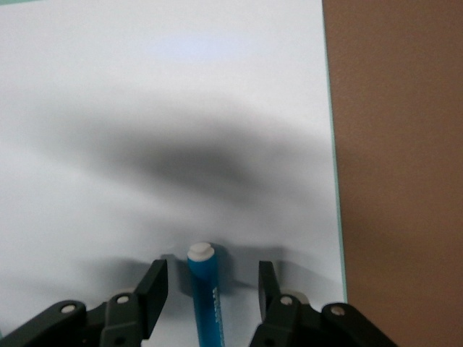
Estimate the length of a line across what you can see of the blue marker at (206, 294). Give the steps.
Physical span ≈ 1.5 cm
Edge pixels: (192, 296), (219, 294)
Apparent span = √((219 - 192)² + (296 - 294)²) = 27 px
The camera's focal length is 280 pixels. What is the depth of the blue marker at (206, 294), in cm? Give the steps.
Depth = focal length · physical span / apparent span = 280 · 1.5 / 27 = 15.6 cm
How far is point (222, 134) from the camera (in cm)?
15.3
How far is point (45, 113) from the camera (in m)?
0.147
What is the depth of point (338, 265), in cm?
17.0
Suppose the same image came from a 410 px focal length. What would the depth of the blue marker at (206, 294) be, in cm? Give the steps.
Depth = focal length · physical span / apparent span = 410 · 1.5 / 27 = 22.8 cm
